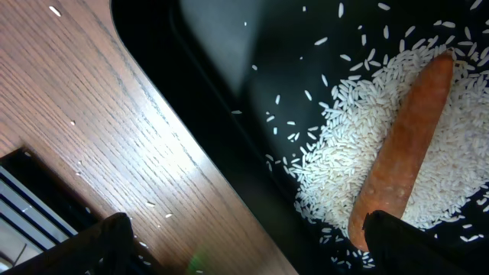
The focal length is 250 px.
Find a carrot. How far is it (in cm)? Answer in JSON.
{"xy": [384, 195], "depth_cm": 14.9}
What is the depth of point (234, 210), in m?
0.203
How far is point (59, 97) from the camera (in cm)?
17.5
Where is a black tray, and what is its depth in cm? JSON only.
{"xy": [194, 46], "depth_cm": 14.7}
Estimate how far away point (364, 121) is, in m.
0.153
